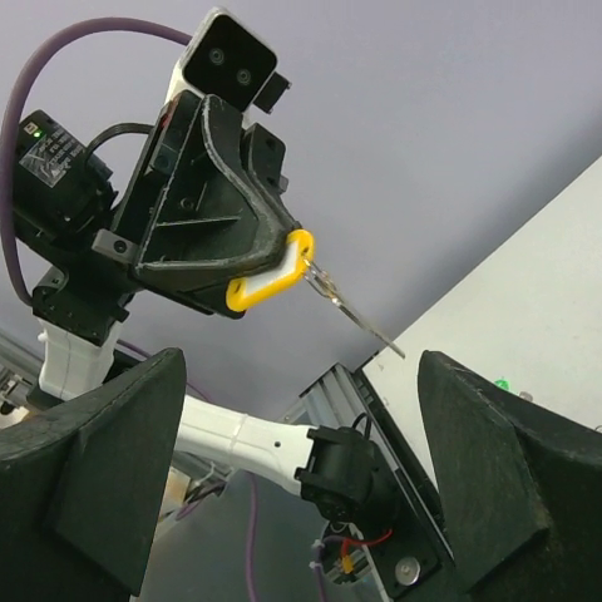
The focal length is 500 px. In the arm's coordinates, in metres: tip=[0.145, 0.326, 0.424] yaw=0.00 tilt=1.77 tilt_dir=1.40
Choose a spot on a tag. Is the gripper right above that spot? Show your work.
Tag: at (269, 282)
Going straight down, the gripper lands: below the picture
Gap right in the picture ≈ -0.006 m
Gap up in the picture ≈ 0.036 m
Picture right, in the arm's axes = (cos(yaw), sin(yaw)) = (cos(0.00), sin(0.00)) = (1.000, 0.000)
Picture up, in the arm's axes = (-sin(yaw), cos(yaw)) = (0.000, 1.000)
Move = gap right × picture right + gap up × picture up = -0.006 × (1.000, 0.000) + 0.036 × (0.000, 1.000) = (-0.006, 0.036) m
Goal = tip + move = (0.145, 0.326) + (-0.006, 0.036) = (0.139, 0.362) m
Distance to move = √((-0.006)² + 0.036²) = 0.036 m
Lined up (within 0.02 m)? 0.036 ≥ 0.02, so no
